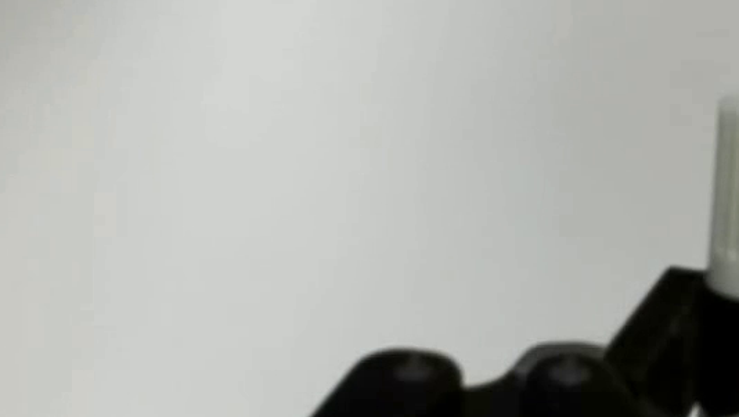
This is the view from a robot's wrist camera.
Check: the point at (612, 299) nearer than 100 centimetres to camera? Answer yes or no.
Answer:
yes
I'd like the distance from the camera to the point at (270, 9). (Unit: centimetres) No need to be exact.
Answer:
about 54 centimetres
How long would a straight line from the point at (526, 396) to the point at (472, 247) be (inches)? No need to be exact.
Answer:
about 15 inches
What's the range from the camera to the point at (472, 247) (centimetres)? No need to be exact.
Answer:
about 49 centimetres
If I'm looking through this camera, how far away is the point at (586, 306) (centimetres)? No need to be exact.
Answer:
about 48 centimetres
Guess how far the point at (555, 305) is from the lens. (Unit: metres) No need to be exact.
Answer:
about 0.48 metres
